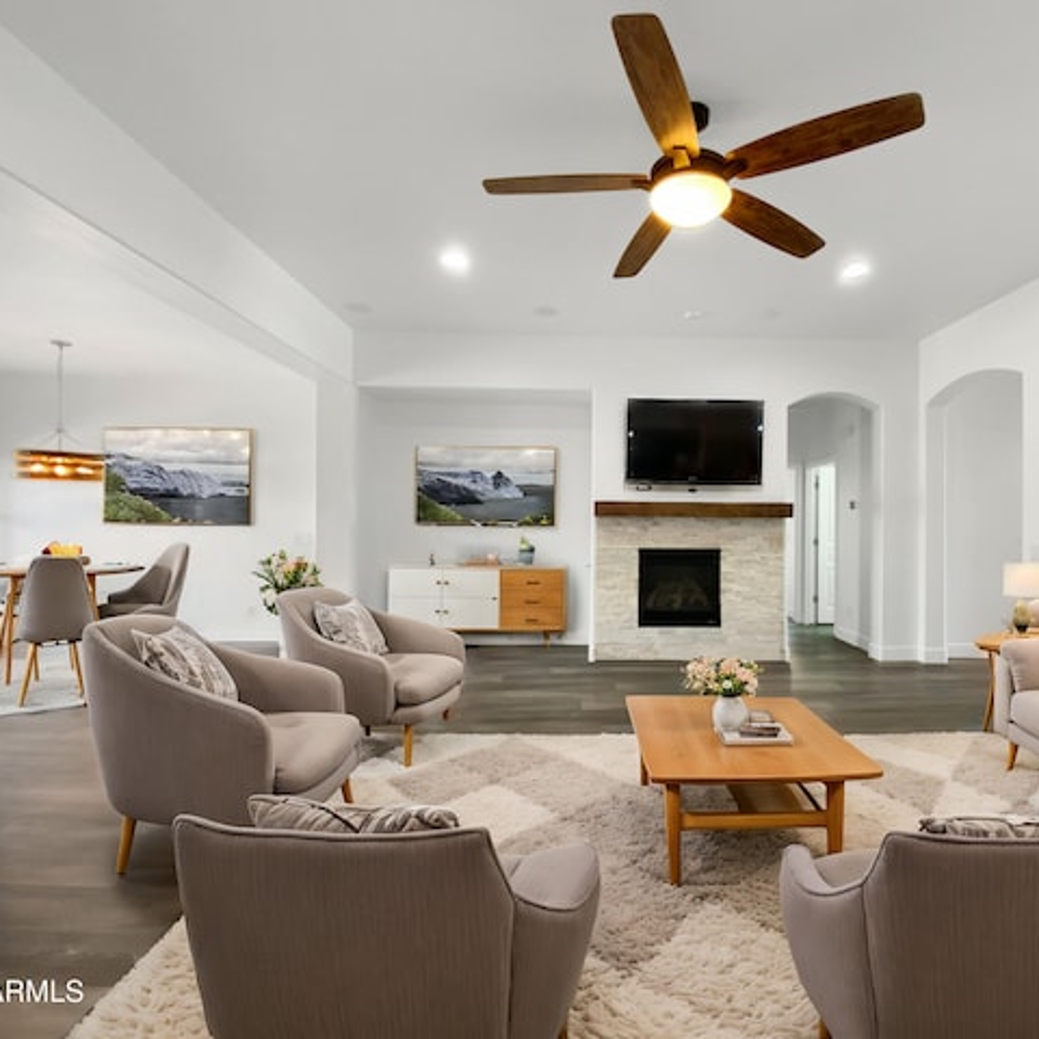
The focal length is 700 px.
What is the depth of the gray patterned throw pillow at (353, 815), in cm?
131.2
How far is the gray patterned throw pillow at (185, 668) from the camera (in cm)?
269.1
